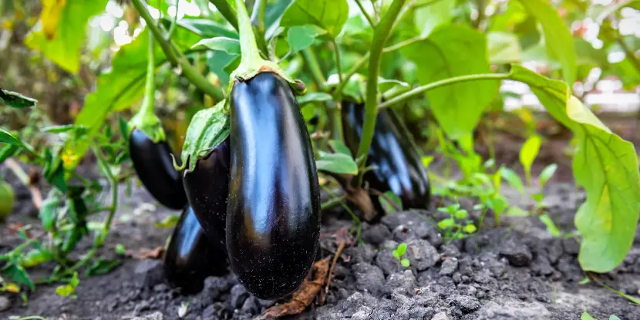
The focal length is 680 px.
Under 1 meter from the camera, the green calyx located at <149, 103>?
yep
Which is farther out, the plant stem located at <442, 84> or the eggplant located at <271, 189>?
the plant stem
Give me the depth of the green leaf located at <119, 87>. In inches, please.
30.5 inches
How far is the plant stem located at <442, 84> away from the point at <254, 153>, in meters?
0.221 meters
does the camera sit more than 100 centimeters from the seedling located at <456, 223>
nope
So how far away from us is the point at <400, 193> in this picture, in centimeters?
71.5 centimeters
